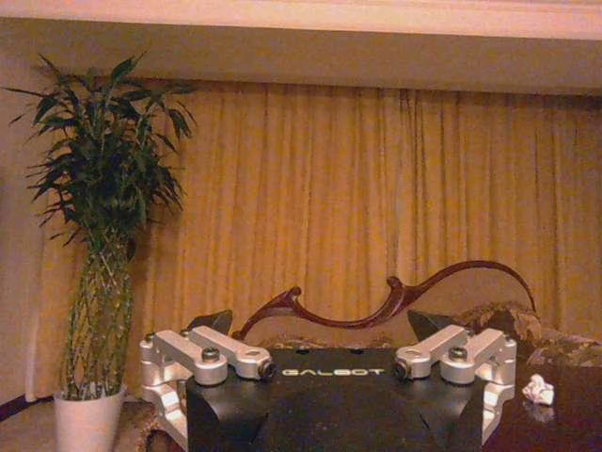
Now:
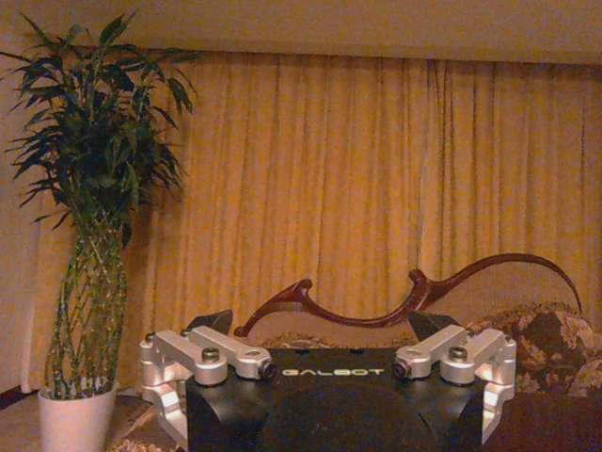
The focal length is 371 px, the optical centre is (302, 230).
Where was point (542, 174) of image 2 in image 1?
[502, 190]
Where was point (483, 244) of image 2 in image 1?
[450, 252]
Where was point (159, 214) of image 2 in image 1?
[159, 230]
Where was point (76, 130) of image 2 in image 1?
[89, 156]
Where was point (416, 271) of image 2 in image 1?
[393, 278]
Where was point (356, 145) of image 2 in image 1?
[338, 165]
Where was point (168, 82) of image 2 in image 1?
[169, 111]
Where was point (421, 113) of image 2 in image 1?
[395, 137]
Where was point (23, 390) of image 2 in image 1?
[28, 399]
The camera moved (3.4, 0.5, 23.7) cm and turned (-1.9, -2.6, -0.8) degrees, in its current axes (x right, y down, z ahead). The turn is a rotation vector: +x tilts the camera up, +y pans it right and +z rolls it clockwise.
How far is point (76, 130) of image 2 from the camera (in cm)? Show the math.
Match in image 1: (89, 156)
Lens distortion: small
Without the rotation = (89, 156) rotated by (1.9, 2.6, 0.8) degrees = (111, 142)
Shift in x = 111 - 76 = 35 px
Pixels from centre = 111 - 302 = -191 px
Depth = (focal length * move right - pixels from centre * move ahead) / shift = (371 * 3.4 - (-191) * 23.7) / 35 = (1261.4 - (-4526.7)) / 35 = 5788.1 / 35 = 165.4 cm
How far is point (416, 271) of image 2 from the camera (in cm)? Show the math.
Match in image 1: (393, 278)
Lens distortion: small
Without the rotation = (393, 278) rotated by (1.9, 2.6, 0.8) degrees = (410, 267)
Shift in x = 410 - 416 = -6 px, too small to triangulate
Estimated depth: about 186.5 cm
